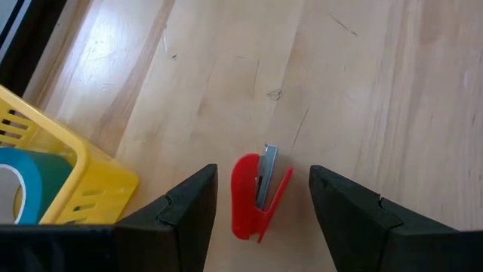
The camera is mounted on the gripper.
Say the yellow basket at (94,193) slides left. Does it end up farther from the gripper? Yes
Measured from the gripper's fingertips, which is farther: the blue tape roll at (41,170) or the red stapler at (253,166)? The blue tape roll
